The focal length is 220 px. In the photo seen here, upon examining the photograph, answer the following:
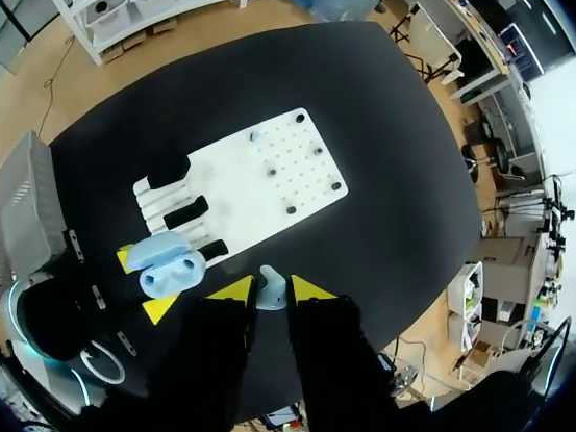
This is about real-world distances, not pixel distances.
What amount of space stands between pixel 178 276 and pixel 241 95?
0.297 m

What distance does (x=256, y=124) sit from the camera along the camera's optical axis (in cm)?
31.5

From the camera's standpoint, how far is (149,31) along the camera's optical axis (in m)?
0.901

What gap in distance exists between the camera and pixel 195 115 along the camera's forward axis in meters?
0.294

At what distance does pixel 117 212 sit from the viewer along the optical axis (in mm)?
263

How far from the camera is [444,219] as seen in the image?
40.1 centimetres

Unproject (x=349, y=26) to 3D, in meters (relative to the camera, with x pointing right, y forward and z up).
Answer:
(0.155, 0.366, 0.450)

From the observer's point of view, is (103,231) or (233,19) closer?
(103,231)

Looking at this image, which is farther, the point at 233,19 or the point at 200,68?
the point at 233,19

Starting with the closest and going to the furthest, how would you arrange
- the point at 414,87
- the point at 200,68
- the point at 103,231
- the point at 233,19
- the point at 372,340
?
the point at 103,231
the point at 200,68
the point at 372,340
the point at 414,87
the point at 233,19

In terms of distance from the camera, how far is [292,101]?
329mm

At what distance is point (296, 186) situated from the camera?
32.0 cm

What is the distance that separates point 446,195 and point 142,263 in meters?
0.542

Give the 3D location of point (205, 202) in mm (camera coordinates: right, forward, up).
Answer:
(-100, 255, 16)

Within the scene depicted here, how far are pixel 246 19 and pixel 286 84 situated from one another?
4.555ft

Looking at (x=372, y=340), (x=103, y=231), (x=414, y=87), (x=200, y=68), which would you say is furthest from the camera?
(x=414, y=87)

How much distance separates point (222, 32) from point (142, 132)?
1.322 metres

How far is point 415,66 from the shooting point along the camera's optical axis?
132.0 cm

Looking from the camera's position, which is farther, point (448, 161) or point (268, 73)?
point (448, 161)

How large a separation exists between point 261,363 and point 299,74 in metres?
0.505

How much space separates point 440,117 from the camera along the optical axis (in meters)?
0.418

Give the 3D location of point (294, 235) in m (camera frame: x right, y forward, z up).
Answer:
(0.009, 0.324, -0.029)

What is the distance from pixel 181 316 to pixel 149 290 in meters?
0.205
